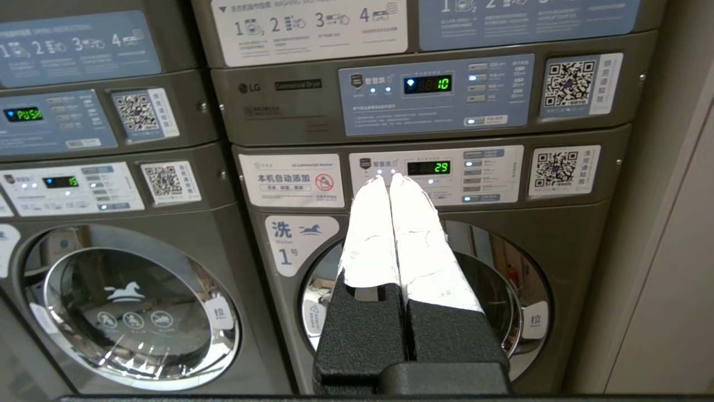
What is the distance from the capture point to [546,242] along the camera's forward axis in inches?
26.19

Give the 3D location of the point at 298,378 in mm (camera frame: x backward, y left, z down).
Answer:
(-963, 158, 466)

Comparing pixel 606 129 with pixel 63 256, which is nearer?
pixel 606 129

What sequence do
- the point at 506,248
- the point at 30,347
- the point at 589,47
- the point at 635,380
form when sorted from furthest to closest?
the point at 30,347 → the point at 635,380 → the point at 506,248 → the point at 589,47

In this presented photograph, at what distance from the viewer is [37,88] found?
616mm

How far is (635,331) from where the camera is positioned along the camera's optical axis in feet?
2.44

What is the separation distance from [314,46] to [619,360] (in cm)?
89.3

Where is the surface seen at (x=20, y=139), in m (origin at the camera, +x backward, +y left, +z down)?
(-0.664, 0.620, -0.115)

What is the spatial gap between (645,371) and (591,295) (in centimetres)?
21.4

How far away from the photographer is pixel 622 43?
49.3cm

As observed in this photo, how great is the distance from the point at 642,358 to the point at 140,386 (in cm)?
123.4

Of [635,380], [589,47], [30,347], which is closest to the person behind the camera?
[589,47]

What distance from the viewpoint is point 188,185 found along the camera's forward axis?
0.70 metres

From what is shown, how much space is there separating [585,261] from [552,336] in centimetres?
19.9

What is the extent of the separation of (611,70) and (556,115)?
90mm

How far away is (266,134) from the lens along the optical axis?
2.014 feet

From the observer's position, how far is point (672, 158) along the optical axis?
0.58 meters

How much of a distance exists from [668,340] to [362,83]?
810 mm

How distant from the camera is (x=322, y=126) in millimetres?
587

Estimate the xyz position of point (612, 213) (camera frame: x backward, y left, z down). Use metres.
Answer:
(-0.690, -0.485, 0.021)

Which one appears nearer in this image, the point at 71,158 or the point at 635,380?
the point at 71,158

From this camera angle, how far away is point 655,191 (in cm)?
61.3
